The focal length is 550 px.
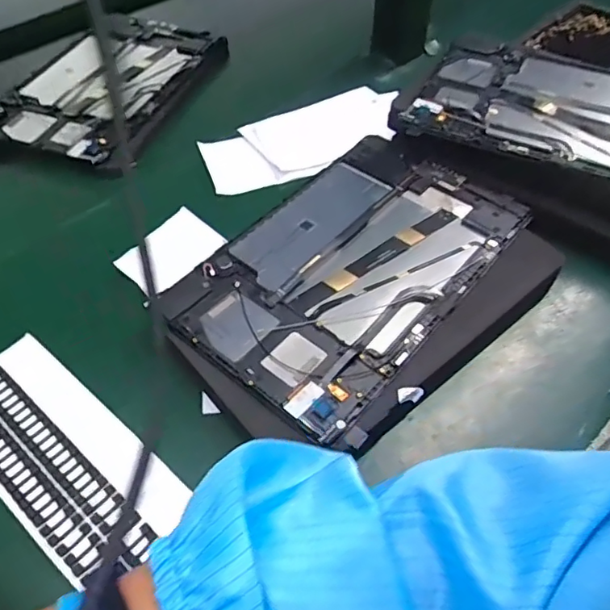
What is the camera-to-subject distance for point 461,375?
35.0cm

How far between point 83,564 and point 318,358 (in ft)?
0.539

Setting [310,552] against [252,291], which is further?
[252,291]

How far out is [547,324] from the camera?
37.4 centimetres

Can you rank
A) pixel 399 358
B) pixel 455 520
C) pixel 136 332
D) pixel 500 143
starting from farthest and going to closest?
1. pixel 500 143
2. pixel 136 332
3. pixel 399 358
4. pixel 455 520

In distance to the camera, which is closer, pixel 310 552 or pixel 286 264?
pixel 310 552

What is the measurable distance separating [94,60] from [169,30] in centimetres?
9.0

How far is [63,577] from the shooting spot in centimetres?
27.6

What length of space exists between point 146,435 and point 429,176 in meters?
0.278

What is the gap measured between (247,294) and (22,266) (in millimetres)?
180

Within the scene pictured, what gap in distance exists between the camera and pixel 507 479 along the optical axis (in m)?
0.218

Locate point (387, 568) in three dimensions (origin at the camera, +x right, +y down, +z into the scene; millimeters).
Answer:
(29, 94, 194)

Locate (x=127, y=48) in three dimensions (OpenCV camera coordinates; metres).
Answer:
(-0.191, -0.277, 0.600)

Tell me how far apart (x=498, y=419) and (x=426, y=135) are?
8.88 inches

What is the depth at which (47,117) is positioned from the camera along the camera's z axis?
0.517 m

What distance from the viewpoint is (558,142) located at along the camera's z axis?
41.0cm

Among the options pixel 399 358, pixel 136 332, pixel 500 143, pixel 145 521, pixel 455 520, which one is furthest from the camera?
pixel 500 143

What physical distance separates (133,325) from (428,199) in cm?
23.2

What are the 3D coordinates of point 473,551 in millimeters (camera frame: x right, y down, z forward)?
(58, 84, 187)

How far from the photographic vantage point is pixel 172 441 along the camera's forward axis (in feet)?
1.050

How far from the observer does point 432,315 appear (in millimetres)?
344

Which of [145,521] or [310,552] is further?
[145,521]

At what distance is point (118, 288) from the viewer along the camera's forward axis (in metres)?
0.387
